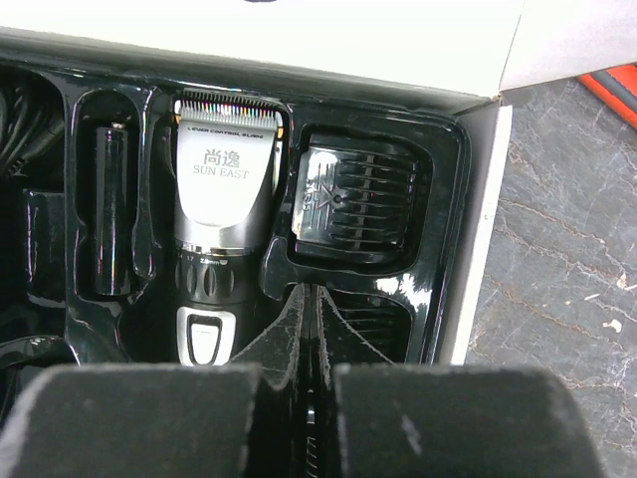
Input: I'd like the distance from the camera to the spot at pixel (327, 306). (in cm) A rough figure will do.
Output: Roughly 12 centimeters
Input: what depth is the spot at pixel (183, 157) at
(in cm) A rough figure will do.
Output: Roughly 15 centimeters
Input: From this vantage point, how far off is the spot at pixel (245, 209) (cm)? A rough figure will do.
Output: Roughly 15 centimeters
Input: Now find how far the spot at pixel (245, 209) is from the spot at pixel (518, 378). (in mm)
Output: Roughly 127 millimeters
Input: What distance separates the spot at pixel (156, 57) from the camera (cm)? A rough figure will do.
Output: Roughly 13 centimeters
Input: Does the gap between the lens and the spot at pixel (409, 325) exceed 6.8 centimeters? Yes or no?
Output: Yes
